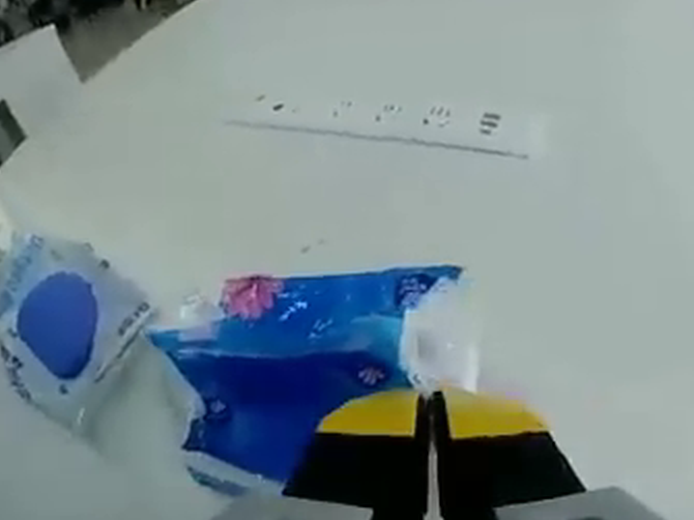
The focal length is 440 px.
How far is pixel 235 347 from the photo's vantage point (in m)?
0.167

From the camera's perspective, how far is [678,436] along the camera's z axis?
148 millimetres

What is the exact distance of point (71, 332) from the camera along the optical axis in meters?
0.270

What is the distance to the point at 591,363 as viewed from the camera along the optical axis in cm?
18.6

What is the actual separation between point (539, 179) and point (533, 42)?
0.684 feet

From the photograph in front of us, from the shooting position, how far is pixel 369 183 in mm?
302

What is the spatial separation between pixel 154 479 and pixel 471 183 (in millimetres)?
270

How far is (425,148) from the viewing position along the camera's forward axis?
311 millimetres

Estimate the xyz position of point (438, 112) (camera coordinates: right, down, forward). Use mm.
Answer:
(72, -119, 334)

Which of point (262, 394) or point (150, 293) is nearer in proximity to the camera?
point (262, 394)

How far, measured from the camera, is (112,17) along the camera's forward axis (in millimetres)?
4058

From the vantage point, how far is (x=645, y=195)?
23.2cm

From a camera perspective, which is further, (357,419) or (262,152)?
(262,152)

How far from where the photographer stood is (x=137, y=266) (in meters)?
0.312

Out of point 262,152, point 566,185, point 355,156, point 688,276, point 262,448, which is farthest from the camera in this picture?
point 262,152

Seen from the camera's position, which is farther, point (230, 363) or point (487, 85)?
point (487, 85)

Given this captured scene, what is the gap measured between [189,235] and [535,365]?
251mm

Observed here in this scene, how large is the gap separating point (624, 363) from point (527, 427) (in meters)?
0.130

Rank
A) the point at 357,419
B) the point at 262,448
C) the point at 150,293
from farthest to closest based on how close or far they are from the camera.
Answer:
1. the point at 150,293
2. the point at 262,448
3. the point at 357,419

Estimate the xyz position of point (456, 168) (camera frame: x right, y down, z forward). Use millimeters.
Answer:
(75, -63, 290)

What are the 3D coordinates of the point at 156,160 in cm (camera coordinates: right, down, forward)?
(-19.2, -9.1, 39.8)

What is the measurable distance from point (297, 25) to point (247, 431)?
1.714ft

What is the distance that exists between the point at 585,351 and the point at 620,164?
146 mm
